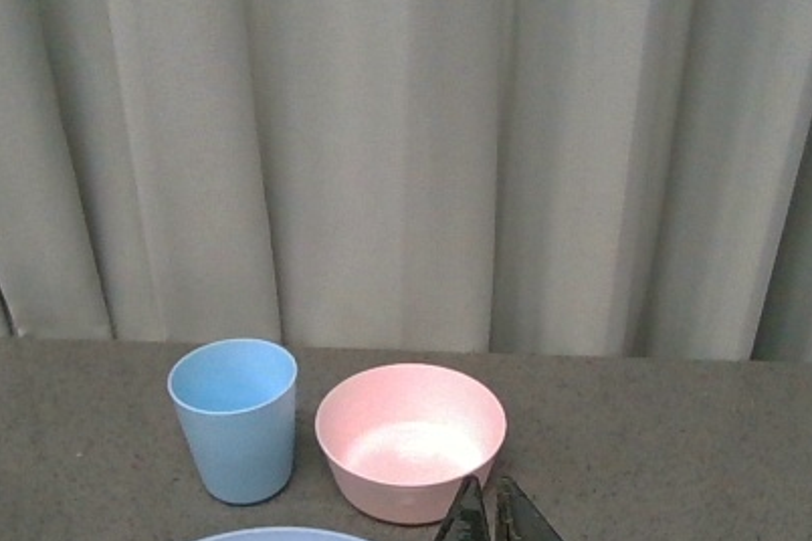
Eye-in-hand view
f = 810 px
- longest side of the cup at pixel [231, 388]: 104 mm.
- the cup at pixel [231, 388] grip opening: 66 mm.
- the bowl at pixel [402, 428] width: 116 mm.
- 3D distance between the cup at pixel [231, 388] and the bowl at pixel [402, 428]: 122 mm.
